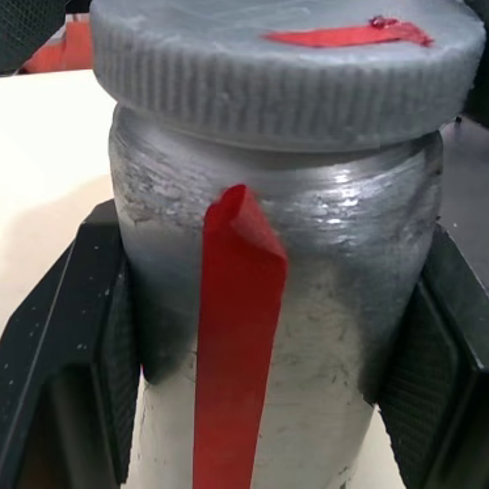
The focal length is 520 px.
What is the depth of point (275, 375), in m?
0.065
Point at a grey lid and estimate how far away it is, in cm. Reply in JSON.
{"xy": [362, 105], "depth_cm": 5.3}
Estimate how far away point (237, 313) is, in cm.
6.1
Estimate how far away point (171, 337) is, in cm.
7.0
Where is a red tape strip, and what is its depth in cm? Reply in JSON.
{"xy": [245, 262], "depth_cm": 5.8}
